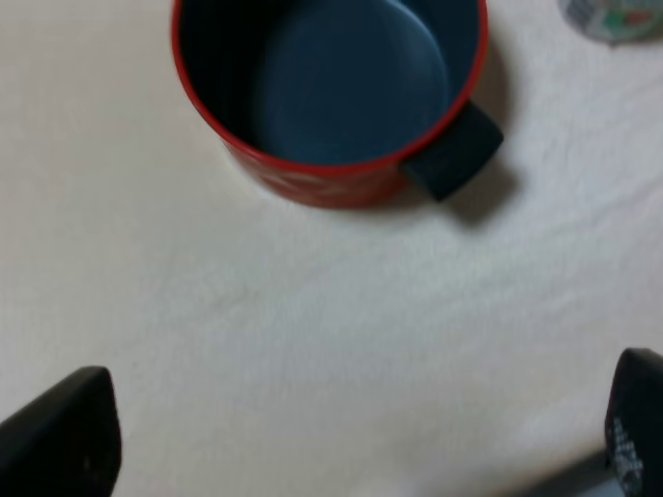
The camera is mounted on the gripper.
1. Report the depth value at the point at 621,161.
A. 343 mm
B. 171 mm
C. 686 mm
A. 343 mm
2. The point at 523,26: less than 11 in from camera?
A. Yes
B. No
B. No
